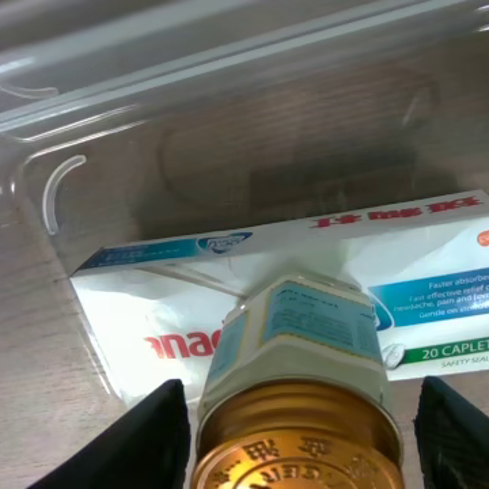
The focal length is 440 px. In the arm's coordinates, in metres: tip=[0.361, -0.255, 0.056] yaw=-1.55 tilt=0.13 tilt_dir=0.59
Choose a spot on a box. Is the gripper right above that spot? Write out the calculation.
Box: pixel (419, 250)
Where the gripper would land: (316, 282)
Offset right in the image ~ 0.028 m
Offset up in the image ~ 0.023 m
Image right, in the arm's axes = (cos(yaw), sin(yaw)) = (cos(-1.55), sin(-1.55)) = (0.021, -1.000)
Image up, in the arm's axes = (-sin(yaw), cos(yaw)) = (1.000, 0.021)
Move = offset right * image right + offset up * image up = 0.028 * (0.021, -1.000) + 0.023 * (1.000, 0.021) = (0.024, -0.028) m
New position = tip + move = (0.361, -0.255) + (0.024, -0.028) = (0.385, -0.283) m
Length of the move = sqrt(0.024**2 + (-0.028)**2) = 0.037 m
Lined up (within 0.02 m)? 0.037 >= 0.02, so no
